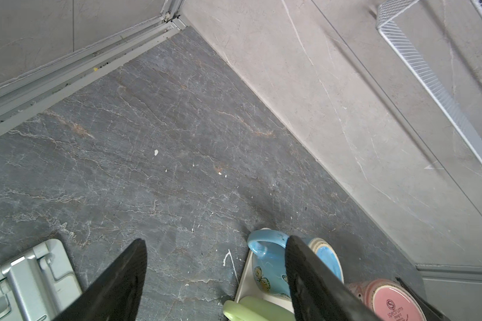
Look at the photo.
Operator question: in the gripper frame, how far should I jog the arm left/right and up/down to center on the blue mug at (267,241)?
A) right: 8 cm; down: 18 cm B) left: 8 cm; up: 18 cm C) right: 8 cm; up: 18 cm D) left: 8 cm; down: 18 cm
A
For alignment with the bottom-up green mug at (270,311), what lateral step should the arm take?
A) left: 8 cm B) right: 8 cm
B
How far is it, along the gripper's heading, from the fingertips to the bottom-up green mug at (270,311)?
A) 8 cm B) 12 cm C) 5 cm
A
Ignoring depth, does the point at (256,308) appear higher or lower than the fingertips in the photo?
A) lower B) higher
A
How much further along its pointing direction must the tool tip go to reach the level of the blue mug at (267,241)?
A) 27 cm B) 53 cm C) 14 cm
C
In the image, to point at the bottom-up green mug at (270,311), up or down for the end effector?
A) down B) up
A
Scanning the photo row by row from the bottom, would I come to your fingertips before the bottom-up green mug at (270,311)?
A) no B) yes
A
